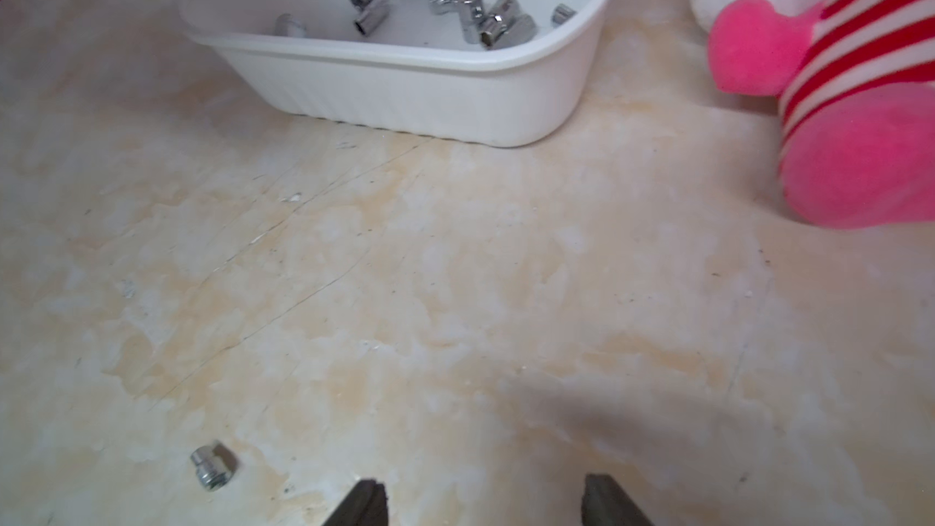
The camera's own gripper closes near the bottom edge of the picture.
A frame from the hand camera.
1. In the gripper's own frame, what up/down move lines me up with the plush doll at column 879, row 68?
up by 9.7 cm
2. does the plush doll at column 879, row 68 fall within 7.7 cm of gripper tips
no
